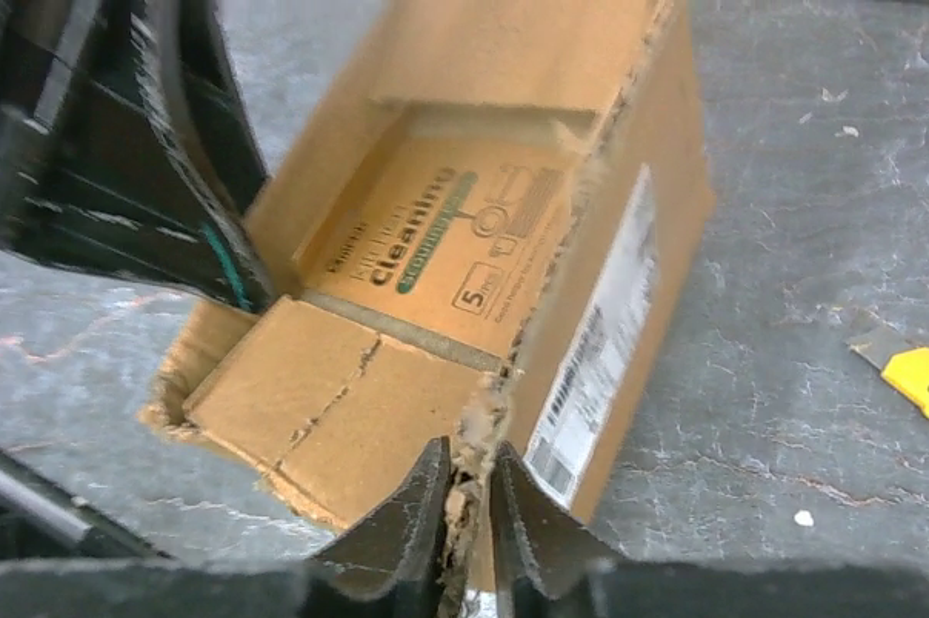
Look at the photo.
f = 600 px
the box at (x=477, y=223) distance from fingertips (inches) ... 3.5
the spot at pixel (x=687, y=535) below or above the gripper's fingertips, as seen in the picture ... below
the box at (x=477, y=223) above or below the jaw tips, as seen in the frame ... above
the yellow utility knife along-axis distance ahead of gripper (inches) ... 3.3
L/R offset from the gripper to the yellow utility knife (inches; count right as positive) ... +7.8
